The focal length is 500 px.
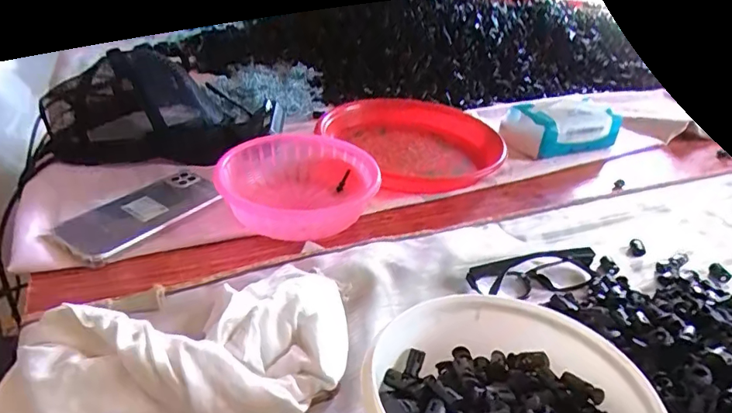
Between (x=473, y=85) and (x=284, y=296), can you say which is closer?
(x=284, y=296)

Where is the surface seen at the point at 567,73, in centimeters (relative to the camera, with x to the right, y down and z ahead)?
(41.9, -27.6, 103.0)

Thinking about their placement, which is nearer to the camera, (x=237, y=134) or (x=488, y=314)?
(x=488, y=314)

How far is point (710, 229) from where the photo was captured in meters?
0.59

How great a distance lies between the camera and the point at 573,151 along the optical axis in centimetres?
72.2

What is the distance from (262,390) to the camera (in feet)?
0.97

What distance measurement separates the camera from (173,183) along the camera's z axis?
0.62 m

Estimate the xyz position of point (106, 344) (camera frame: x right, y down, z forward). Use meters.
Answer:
(-0.167, 0.089, 0.319)

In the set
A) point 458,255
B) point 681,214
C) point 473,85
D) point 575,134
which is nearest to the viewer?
point 458,255

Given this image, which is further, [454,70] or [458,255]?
[454,70]

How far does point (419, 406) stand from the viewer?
29.4cm

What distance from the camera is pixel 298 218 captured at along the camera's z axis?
50.2 centimetres

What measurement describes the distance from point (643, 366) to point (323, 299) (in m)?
0.23

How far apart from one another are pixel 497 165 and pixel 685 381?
0.38m

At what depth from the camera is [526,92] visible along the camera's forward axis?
0.97 metres

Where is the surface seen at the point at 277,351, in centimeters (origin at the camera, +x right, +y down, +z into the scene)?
(-6.0, 9.8, 33.7)

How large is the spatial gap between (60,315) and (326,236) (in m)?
0.26

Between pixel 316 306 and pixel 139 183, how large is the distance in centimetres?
44.2

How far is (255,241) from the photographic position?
1.747ft

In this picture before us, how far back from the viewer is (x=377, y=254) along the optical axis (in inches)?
19.09

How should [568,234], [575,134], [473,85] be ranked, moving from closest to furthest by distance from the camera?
[568,234] < [575,134] < [473,85]

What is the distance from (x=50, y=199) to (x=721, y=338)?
66.5cm

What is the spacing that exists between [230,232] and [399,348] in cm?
26.9
